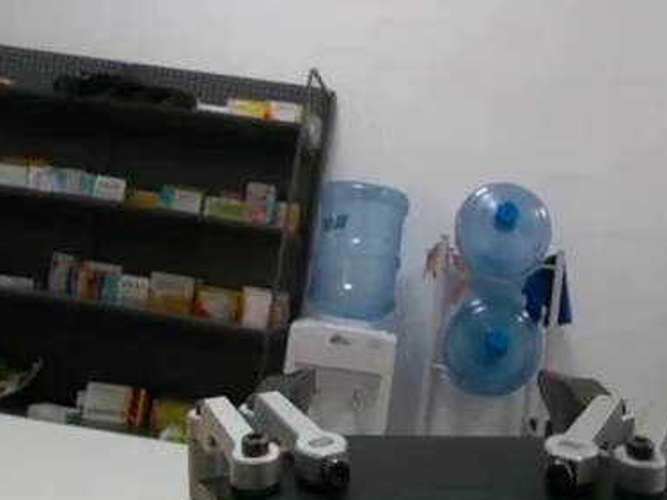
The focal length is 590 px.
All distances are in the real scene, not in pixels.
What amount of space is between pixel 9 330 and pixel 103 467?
1.68 meters

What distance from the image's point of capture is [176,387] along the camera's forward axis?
2025mm

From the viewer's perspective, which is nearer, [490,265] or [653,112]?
[490,265]

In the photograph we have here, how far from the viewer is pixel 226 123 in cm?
182.4

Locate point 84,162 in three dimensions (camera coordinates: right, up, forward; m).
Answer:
(-0.862, 0.307, 2.160)

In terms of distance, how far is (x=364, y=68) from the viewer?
2.05m

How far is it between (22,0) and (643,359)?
2531 mm

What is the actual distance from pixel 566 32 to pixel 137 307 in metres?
1.67

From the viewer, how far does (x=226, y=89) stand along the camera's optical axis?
2096 millimetres

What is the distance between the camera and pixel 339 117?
205.0 cm

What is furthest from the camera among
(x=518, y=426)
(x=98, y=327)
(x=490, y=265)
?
(x=98, y=327)

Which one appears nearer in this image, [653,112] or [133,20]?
[653,112]

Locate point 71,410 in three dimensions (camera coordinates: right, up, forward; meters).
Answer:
(-0.799, -0.495, 1.910)

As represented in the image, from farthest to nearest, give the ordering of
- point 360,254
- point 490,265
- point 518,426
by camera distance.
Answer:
1. point 518,426
2. point 360,254
3. point 490,265

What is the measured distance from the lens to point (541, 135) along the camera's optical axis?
1.93m

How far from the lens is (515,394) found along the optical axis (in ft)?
6.17

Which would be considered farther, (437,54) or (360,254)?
(437,54)

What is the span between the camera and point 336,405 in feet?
5.29

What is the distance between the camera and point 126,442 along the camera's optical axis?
2.465 feet

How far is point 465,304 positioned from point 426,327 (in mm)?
284

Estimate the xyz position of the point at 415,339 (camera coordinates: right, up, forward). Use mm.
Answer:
(278, -297, 1937)

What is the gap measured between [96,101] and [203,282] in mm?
642

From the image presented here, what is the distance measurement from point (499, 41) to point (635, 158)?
2.022 feet
